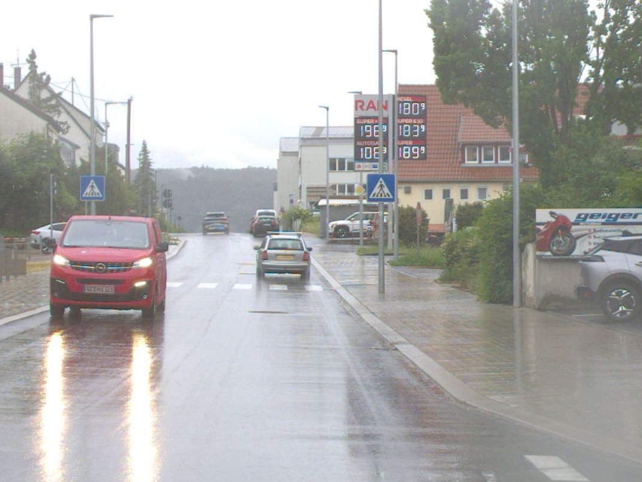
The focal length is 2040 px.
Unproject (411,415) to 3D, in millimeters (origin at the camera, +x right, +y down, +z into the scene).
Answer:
(2351, 4510, 53075)

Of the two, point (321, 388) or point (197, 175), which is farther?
point (197, 175)

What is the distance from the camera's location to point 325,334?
216 ft

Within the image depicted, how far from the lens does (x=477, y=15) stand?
53858mm

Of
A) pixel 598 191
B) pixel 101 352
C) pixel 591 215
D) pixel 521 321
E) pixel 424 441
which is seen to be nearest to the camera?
pixel 101 352

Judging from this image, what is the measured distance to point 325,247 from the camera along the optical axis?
215 feet

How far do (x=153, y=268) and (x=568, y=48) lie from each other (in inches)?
776

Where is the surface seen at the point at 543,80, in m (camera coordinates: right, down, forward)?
(5.77, -4.14, 52.88)

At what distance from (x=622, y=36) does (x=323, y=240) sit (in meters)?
10.1

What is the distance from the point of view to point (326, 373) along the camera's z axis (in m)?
53.0

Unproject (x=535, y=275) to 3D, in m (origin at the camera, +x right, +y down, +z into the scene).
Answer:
(4.47, 0.70, 42.34)

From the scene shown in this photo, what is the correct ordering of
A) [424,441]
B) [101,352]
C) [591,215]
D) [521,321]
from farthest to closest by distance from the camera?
[424,441] → [521,321] → [591,215] → [101,352]

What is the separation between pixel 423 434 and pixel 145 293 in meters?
17.5

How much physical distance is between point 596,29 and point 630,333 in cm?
2247

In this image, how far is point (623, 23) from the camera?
2148 inches

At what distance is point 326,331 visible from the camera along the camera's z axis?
66076mm

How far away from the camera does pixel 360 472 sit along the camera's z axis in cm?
5276

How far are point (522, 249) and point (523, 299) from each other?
1086 millimetres

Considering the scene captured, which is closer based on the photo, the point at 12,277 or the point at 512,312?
the point at 512,312

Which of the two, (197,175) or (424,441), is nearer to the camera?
(424,441)

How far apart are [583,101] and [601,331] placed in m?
14.6

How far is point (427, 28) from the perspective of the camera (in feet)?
173

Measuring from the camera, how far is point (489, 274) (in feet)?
178
